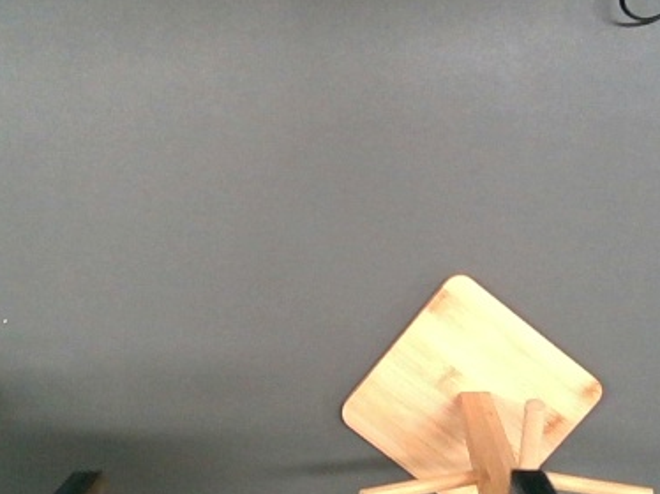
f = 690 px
the spot at pixel (551, 62) observed depth (mm) = 543
sensor-to-peg stand at (477, 392) distance (mm) = 569
camera-to-spot at pixel (376, 318) distance (mm) = 578
